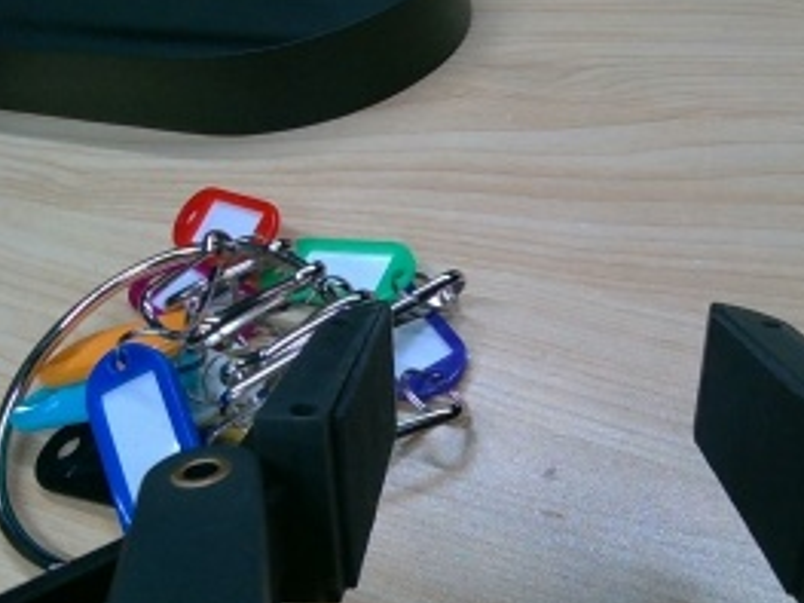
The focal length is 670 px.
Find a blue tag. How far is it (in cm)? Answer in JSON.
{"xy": [136, 402], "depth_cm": 13.6}
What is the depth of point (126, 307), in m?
0.186
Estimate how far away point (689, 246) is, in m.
0.178
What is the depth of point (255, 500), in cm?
6.3
